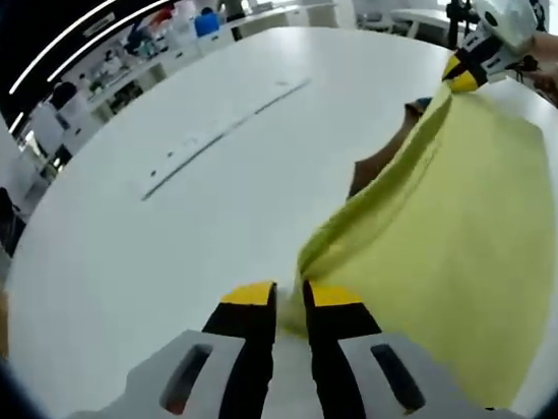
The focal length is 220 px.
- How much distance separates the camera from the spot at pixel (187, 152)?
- That's 9.9 in.
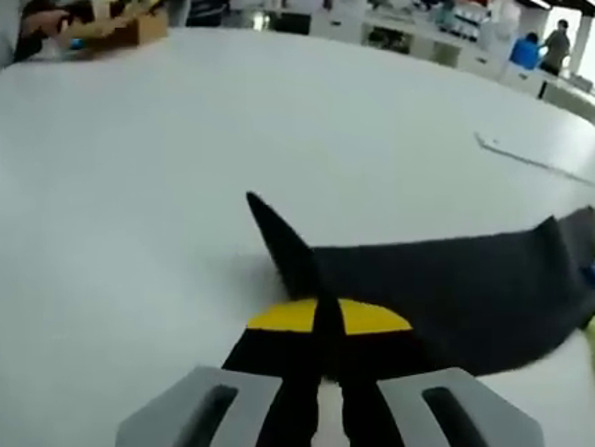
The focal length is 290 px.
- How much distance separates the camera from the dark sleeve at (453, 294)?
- That's 7.2 in.
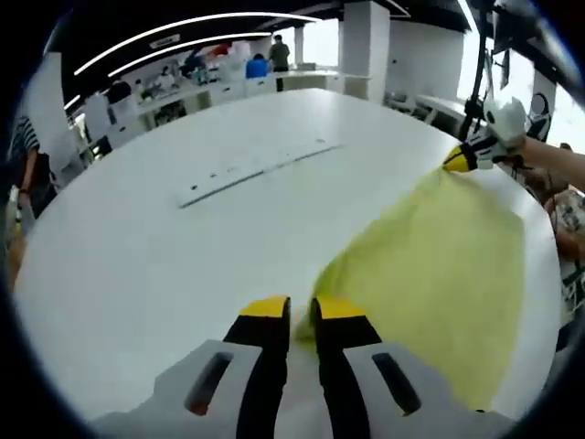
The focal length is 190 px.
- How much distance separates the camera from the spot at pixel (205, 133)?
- That's 16.0 in.
